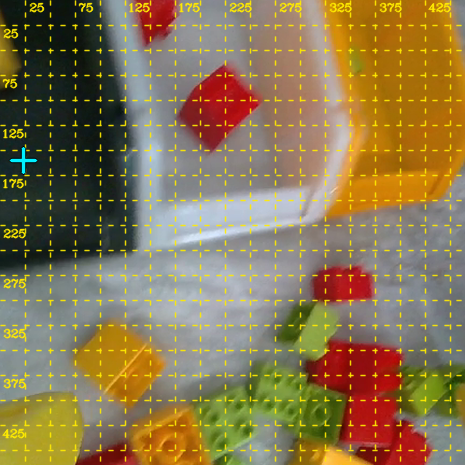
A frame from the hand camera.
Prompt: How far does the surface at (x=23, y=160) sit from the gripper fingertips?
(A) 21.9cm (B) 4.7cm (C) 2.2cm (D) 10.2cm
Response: (A) 21.9cm

